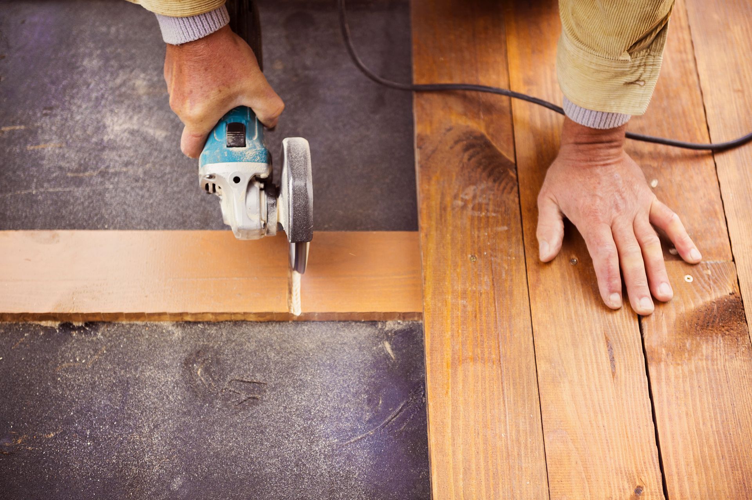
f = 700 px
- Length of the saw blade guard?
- 12.8 centimetres
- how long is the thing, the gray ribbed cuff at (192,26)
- 6.7 centimetres
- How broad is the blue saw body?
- 7.0 centimetres
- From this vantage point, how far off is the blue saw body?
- 68.7 centimetres
